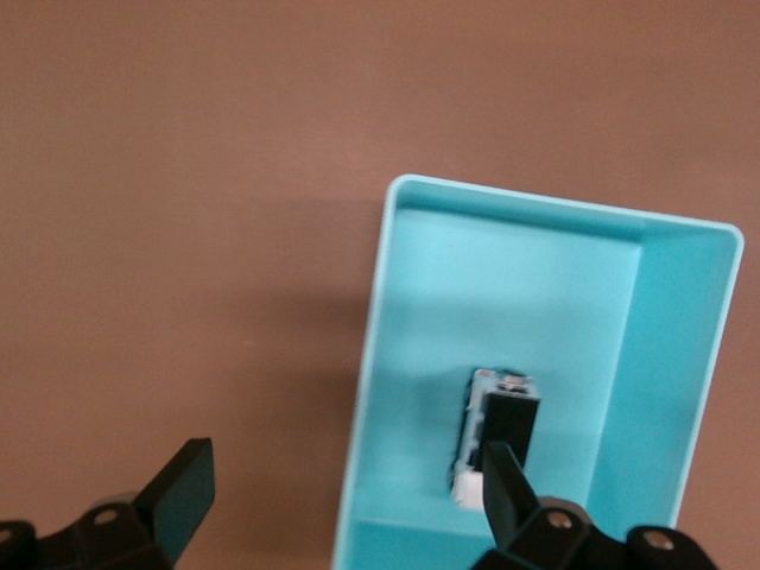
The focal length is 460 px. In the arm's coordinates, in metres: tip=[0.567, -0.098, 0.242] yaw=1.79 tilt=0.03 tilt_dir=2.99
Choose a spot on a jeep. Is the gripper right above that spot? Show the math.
Jeep: at (498, 415)
Going straight down, the gripper lands at: (362, 356)
Offset right in the image ≈ 0.106 m
Offset up in the image ≈ -0.063 m
Image right, in the arm's axes = (cos(yaw), sin(yaw)) = (cos(1.79), sin(1.79)) = (-0.217, 0.976)
Image up, in the arm's axes = (-sin(yaw), cos(yaw)) = (-0.976, -0.217)
Move = offset right × image right + offset up × image up = 0.106 × (-0.217, 0.976) + (-0.063) × (-0.976, -0.217) = (0.038, 0.117) m
New position = tip + move = (0.567, -0.098) + (0.038, 0.117) = (0.605, 0.019) m
Length of the move = √(0.038² + 0.117²) = 0.123 m
Lined up (within 0.02 m)? 0.123 ≥ 0.02, so no
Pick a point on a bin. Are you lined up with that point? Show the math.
Bin: at (557, 204)
Going straight down, the gripper lands at: (362, 356)
Offset right in the image ≈ 0.137 m
Offset up in the image ≈ 0.102 m
Image right, in the arm's axes = (cos(yaw), sin(yaw)) = (cos(1.79), sin(1.79)) = (-0.217, 0.976)
Image up, in the arm's axes = (-sin(yaw), cos(yaw)) = (-0.976, -0.217)
Move = offset right × image right + offset up × image up = 0.137 × (-0.217, 0.976) + 0.102 × (-0.976, -0.217) = (-0.129, 0.112) m
New position = tip + move = (0.567, -0.098) + (-0.129, 0.112) = (0.438, 0.014) m
Length of the move = √((-0.129)² + 0.112²) = 0.171 m
Lined up (within 0.02 m)? 0.171 ≥ 0.02, so no
